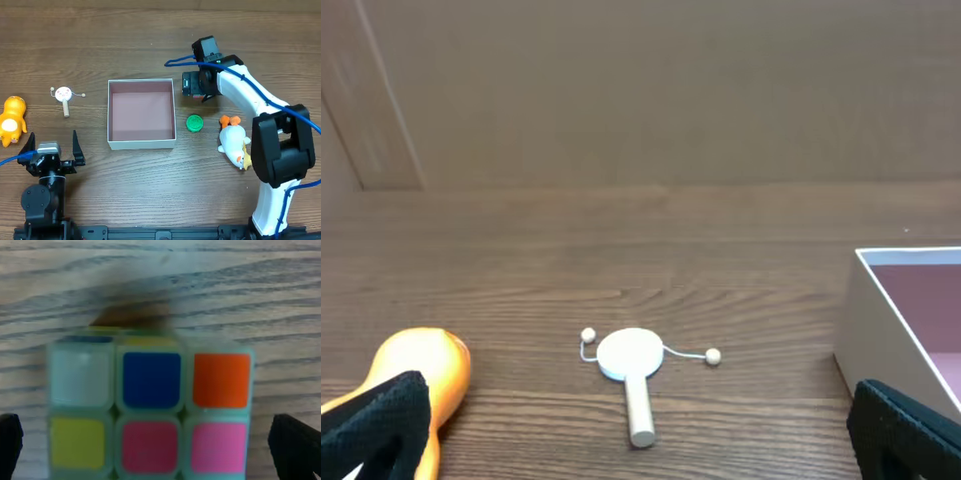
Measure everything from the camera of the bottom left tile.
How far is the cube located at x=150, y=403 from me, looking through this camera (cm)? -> 6.9
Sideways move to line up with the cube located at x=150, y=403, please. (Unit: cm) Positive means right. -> 0.3
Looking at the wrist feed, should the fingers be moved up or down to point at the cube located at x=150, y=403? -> up
